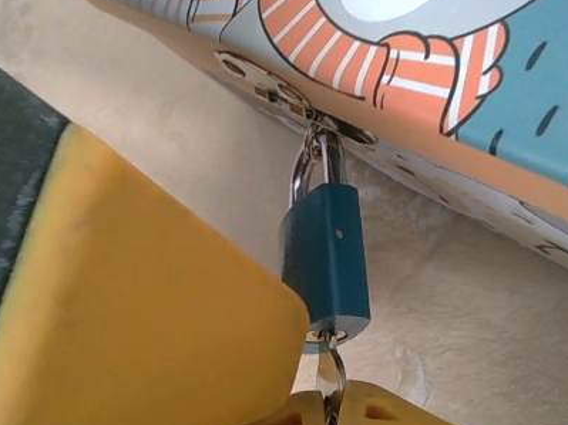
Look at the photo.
Operator: I want to know how far point (518, 9) is from the camera. Roughly is fine.
Robot: Close to 65 mm.
Operator: How far does point (281, 124) lie from the point of view of this shot? Roughly is fine.
Robot: Estimated at 186 mm.
Operator: Of the two, the rectangular bear-printed tin at (520, 61) and the small silver metal key at (330, 371), which is closest to the camera?
Robot: It's the rectangular bear-printed tin.
Operator: How far is the tiny teal-blue padlock at (325, 253) from where the picture was taken? Roughly is fine.
Robot: Close to 92 mm.
